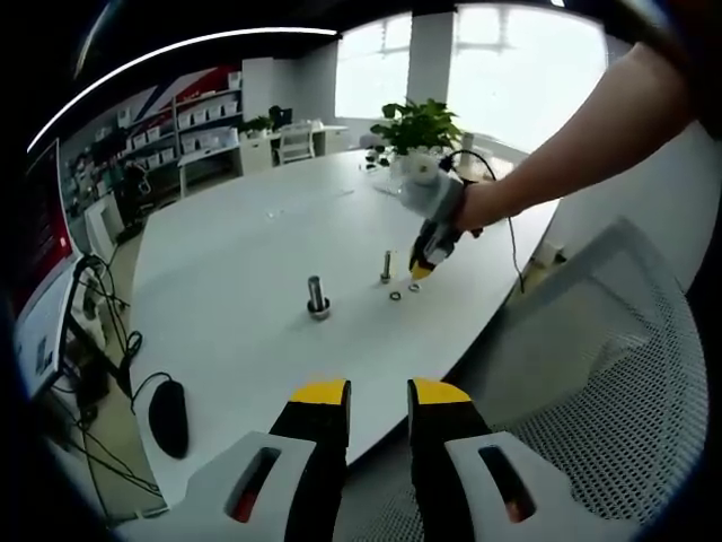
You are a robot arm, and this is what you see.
Q: Which is at a greater distance from the camera, the thin stud at (386,267) or the potted plant at (420,130)?
Options: the potted plant | the thin stud
A: the potted plant
Q: Which is at a greater distance from the camera, the spot at (337,343) or the spot at (281,399)?
Options: the spot at (337,343) | the spot at (281,399)
A: the spot at (337,343)
Q: Which is at a greater distance from the camera, the spot at (254,378) or the spot at (407,314)?
Options: the spot at (407,314) | the spot at (254,378)
A: the spot at (407,314)
Q: Which is at a greater distance from the camera, the spot at (528,130) or the spot at (402,311)?
Options: the spot at (402,311) | the spot at (528,130)
A: the spot at (528,130)
Q: Checking: how far is the spot at (241,324) from my camera right now?
Options: 333 mm | 183 mm | 101 mm | 56 mm
A: 333 mm
